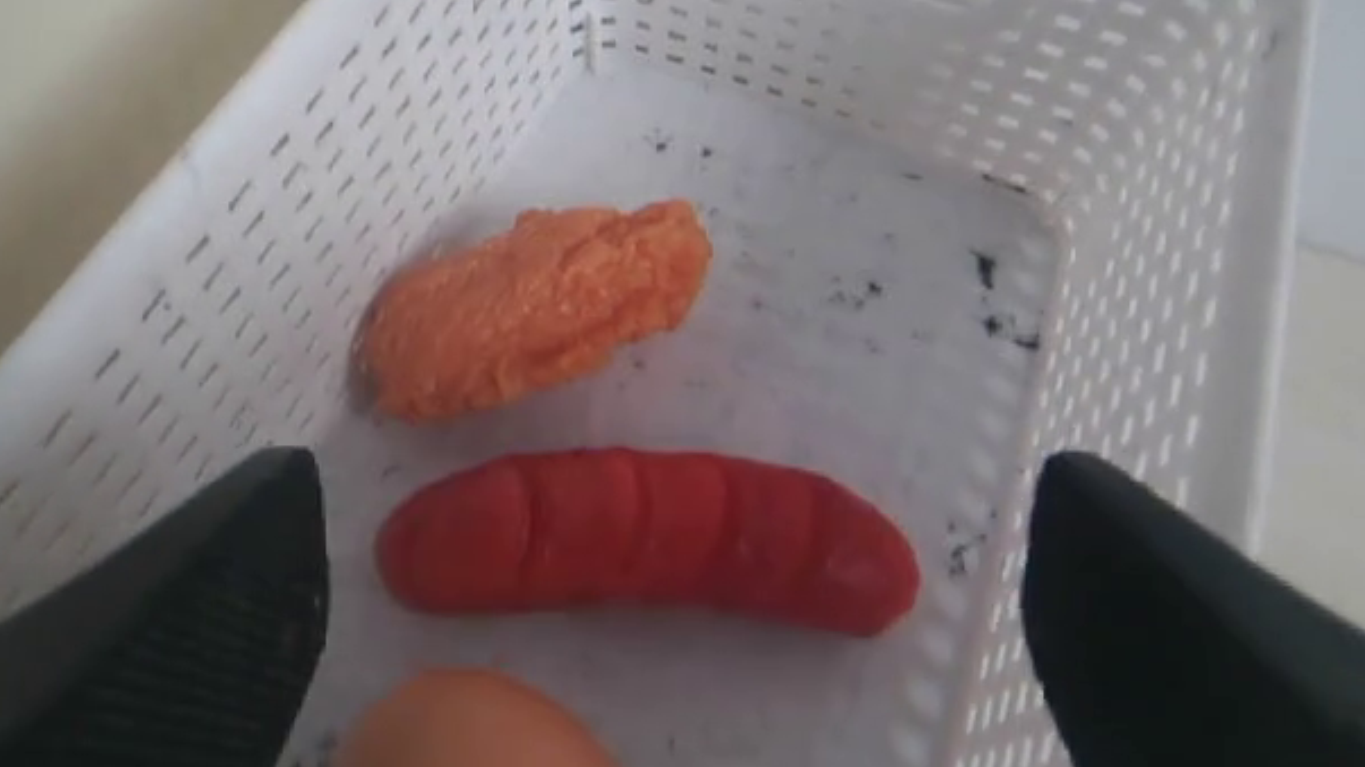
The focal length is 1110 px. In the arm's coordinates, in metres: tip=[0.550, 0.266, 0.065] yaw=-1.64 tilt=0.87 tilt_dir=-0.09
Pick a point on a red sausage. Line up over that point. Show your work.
Red sausage: pixel (644, 539)
Spot straight below the gripper: (655, 661)
Gap right in the picture ≈ -0.002 m
Gap up in the picture ≈ 0.016 m
Picture right, in the arm's axes = (cos(yaw), sin(yaw)) = (cos(-1.64), sin(-1.64)) = (-0.069, -0.998)
Picture up, in the arm's axes = (-sin(yaw), cos(yaw)) = (0.998, -0.069)
Move = gap right × picture right + gap up × picture up = -0.002 × (-0.069, -0.998) + 0.016 × (0.998, -0.069) = (0.016, 0.001) m
New position = tip + move = (0.550, 0.266) + (0.016, 0.001) = (0.566, 0.267) m
Distance to move = √(0.016² + 0.001²) = 0.016 m
Lined up before moving (within 0.02 m)? 0.016 < 0.02, so yes
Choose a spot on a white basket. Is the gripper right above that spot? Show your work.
White basket: pixel (1130, 175)
Spot straight below the gripper: (655, 661)
Gap right in the picture ≈ 0.095 m
Gap up in the picture ≈ 0.091 m
Picture right, in the arm's axes = (cos(yaw), sin(yaw)) = (cos(-1.64), sin(-1.64)) = (-0.069, -0.998)
Picture up, in the arm's axes = (-sin(yaw), cos(yaw)) = (0.998, -0.069)
Move = gap right × picture right + gap up × picture up = 0.095 × (-0.069, -0.998) + 0.091 × (0.998, -0.069) = (0.084, -0.101) m
New position = tip + move = (0.550, 0.266) + (0.084, -0.101) = (0.634, 0.165) m
Distance to move = √(0.084² + (-0.101)²) = 0.131 m
Lined up (within 0.02 m)? 0.131 ≥ 0.02, so no
